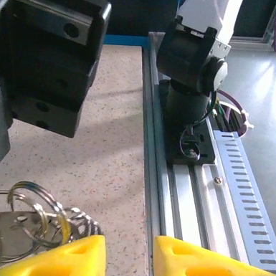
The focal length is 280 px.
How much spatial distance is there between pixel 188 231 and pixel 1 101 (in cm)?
27.9

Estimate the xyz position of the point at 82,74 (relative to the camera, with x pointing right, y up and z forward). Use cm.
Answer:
(-2.2, 2.5, 11.1)

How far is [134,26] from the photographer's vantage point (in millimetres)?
680

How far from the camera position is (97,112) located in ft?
1.524

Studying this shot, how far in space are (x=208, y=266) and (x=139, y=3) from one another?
668mm

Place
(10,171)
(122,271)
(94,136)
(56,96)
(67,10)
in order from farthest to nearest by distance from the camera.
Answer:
(94,136)
(10,171)
(122,271)
(56,96)
(67,10)

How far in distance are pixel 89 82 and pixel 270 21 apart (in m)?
0.691

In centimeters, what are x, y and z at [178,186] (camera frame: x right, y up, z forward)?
(5.3, -6.4, 36.8)

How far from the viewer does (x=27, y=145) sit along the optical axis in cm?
40.0

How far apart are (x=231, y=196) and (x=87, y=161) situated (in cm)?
19.7

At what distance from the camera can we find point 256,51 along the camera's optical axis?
2.175 ft

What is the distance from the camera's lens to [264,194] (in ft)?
1.213

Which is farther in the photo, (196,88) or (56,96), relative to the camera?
(196,88)

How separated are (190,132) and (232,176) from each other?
8.6 centimetres

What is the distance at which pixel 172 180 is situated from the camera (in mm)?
378

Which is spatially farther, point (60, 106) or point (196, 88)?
point (196, 88)

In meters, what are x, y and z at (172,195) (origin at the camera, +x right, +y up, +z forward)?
(0.044, -0.074, 0.362)

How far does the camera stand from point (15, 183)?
1.150 feet

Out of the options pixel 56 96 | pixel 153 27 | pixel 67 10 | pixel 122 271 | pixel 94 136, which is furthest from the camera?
pixel 153 27

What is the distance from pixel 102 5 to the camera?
0.326 ft

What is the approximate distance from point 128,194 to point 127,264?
0.089 metres

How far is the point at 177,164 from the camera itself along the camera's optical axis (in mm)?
395

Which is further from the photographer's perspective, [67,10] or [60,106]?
[60,106]
